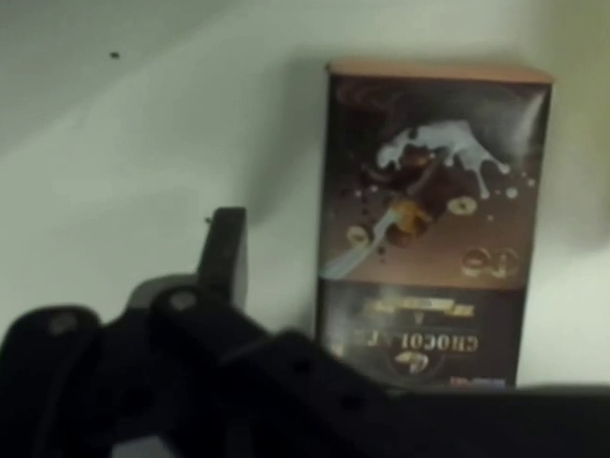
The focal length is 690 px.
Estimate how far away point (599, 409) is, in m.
0.093
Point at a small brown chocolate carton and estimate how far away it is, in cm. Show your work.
Location: (433, 126)
Endpoints: (320, 219), (533, 232)
Size in pixels = √((533 - 320)² + (232 - 219)²) = 213 px
True size ≈ 4.5 cm
Distance from the camera = focal length × true size / size in pixels = 690 × 4.5 / 213 = 14.6 cm
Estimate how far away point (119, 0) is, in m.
0.161
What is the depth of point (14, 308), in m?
0.181
